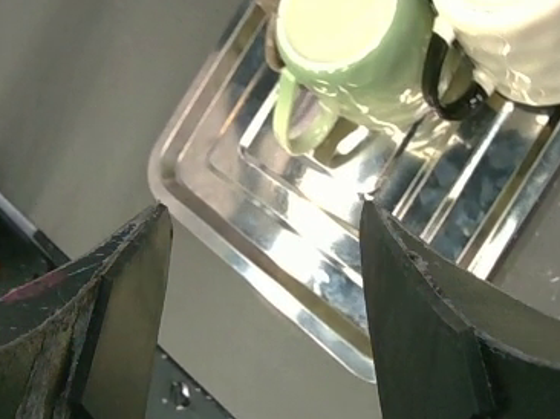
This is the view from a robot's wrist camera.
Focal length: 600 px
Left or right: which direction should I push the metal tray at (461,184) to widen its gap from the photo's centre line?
right
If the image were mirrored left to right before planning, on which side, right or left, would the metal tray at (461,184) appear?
left
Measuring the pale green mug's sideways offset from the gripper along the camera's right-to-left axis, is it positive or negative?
negative
